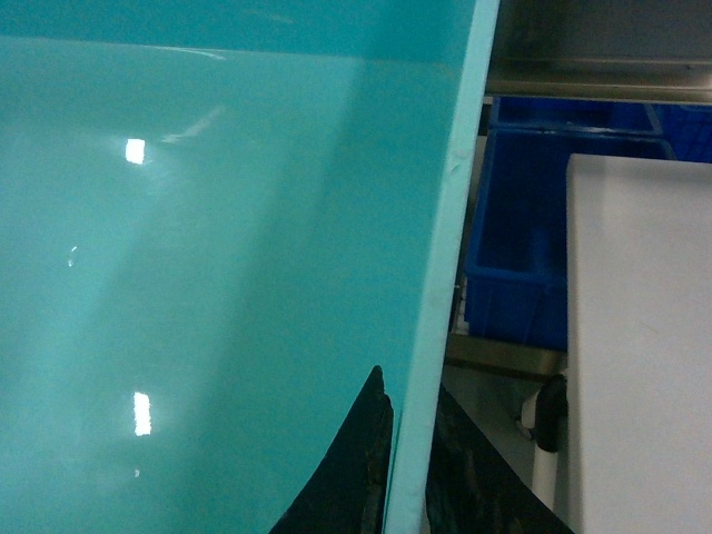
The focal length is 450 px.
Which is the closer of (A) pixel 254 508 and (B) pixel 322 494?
(B) pixel 322 494

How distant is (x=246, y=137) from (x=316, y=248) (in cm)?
5.7

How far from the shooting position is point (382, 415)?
0.260 ft

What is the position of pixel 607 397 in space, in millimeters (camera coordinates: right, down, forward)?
(160, 80, 291)

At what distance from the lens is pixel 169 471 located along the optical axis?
0.508 ft

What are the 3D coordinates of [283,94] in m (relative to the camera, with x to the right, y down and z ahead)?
(-0.034, -0.076, 0.185)

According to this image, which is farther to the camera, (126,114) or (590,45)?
(590,45)

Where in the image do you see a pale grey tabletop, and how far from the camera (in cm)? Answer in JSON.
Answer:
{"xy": [640, 334], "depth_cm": 31.4}

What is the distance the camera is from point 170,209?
0.18 meters

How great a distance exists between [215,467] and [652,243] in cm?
36.4

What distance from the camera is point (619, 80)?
1.078 feet

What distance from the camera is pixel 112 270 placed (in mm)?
177

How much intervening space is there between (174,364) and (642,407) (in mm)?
280

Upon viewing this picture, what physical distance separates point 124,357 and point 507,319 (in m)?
0.68

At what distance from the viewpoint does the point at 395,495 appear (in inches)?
2.94

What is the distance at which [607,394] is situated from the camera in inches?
11.50

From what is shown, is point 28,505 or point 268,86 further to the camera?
point 268,86

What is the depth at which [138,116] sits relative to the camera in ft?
0.63
